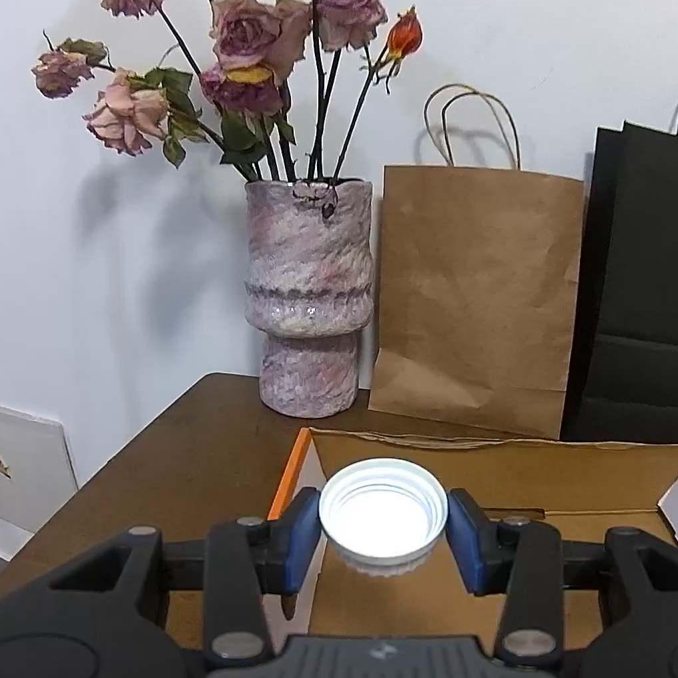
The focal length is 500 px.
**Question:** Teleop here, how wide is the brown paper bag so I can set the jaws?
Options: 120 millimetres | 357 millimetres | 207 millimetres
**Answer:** 207 millimetres

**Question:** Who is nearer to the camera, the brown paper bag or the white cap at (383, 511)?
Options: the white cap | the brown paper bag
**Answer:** the white cap

